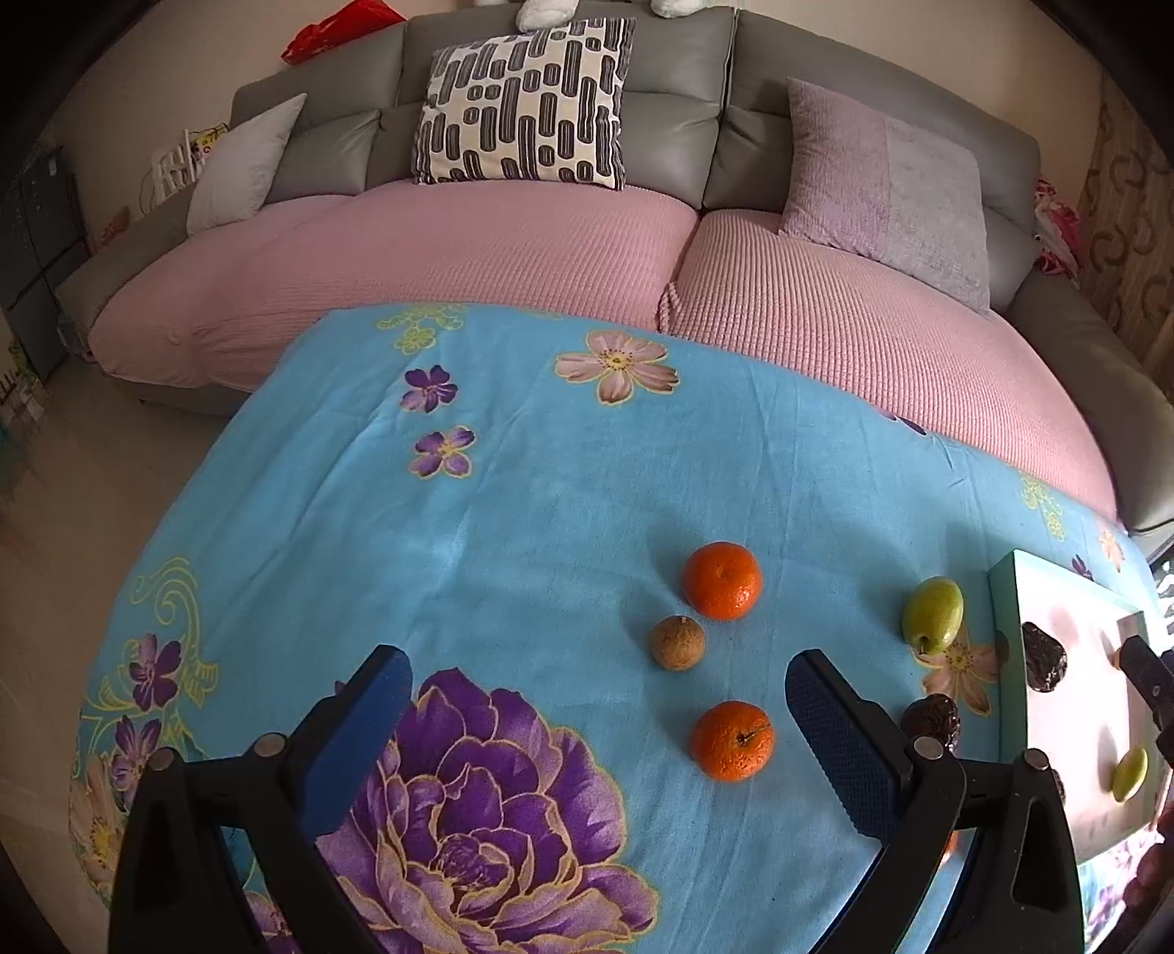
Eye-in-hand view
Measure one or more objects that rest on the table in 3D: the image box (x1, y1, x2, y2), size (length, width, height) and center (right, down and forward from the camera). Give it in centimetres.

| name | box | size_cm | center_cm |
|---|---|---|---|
| brown longan fruit | [649, 615, 705, 671] | [2.3, 2.3, 1.7] | [4.2, 7.6, 19.4] |

